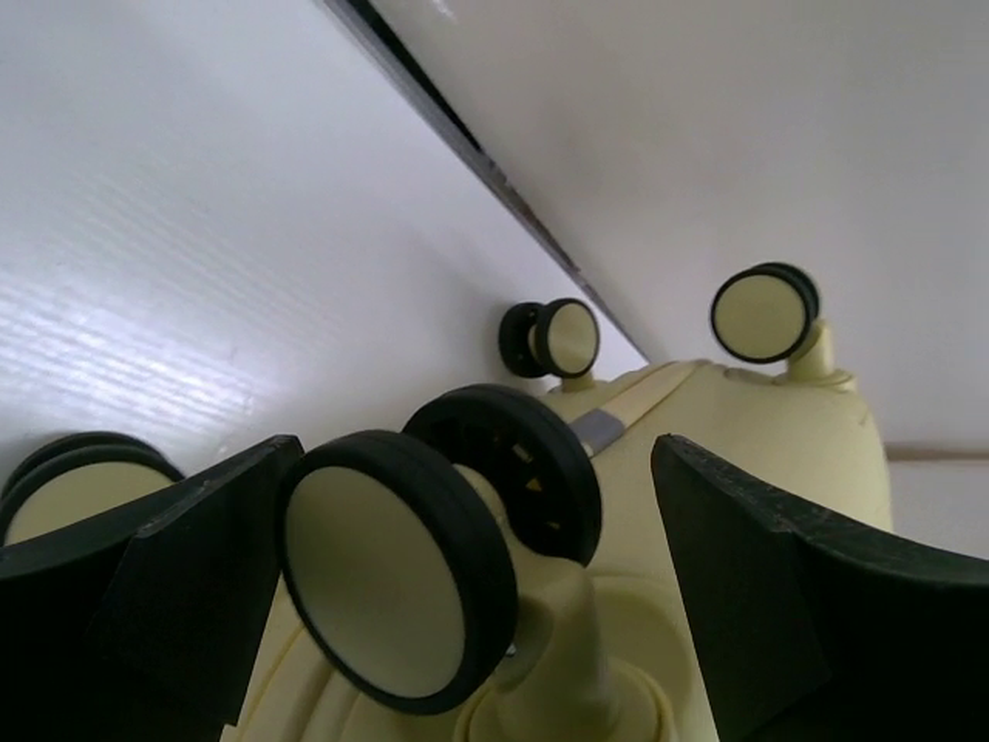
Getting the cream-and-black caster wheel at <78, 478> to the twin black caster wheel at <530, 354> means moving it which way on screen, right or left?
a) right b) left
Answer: a
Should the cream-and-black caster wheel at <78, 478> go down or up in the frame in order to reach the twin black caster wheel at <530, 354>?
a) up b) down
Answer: a
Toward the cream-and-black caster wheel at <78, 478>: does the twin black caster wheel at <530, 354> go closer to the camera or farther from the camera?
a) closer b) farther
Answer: a
